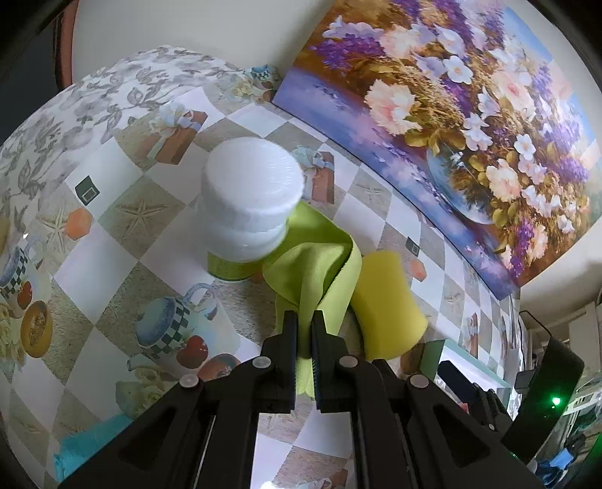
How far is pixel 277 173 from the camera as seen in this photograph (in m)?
0.106

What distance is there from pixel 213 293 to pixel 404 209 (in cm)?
27.9

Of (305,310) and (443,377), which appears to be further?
(443,377)

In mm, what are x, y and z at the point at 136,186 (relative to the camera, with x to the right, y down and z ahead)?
(-155, -68, 171)

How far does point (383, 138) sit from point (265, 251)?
0.261 metres

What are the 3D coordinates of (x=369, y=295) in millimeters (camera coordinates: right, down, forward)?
(60, 32, 192)

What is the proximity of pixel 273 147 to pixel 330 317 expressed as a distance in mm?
97

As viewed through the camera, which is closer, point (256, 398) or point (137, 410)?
point (256, 398)

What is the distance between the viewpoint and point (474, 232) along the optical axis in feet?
1.010

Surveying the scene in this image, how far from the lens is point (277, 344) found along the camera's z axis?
0.289 feet

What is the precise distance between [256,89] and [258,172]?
0.297 meters

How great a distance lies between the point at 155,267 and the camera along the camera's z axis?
159mm

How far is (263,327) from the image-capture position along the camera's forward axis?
0.177 metres

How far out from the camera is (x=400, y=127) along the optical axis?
0.850 feet

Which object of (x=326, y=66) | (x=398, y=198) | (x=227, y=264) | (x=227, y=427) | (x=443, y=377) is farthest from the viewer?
(x=398, y=198)

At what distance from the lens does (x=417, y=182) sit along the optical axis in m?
0.301

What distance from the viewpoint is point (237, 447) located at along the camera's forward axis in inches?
1.56

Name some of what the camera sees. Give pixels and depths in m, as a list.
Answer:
- lime-green cloth (312, 271): 0.118 m
- white-capped bottle (250, 203): 0.095 m
